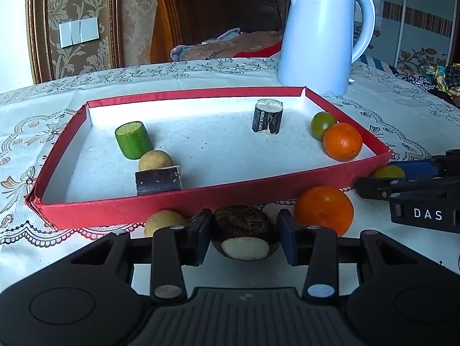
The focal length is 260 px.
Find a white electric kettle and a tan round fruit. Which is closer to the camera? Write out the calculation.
White electric kettle: pixel (324, 35), depth ≈ 42.9 cm
Tan round fruit: pixel (155, 160), depth ≈ 21.1 cm
Depths: 21.1 < 42.9
Closer: tan round fruit
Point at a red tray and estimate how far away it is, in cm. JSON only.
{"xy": [213, 196], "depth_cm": 18.2}
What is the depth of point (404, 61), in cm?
292.8
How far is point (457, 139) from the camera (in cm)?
36.5
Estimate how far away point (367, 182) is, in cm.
20.5
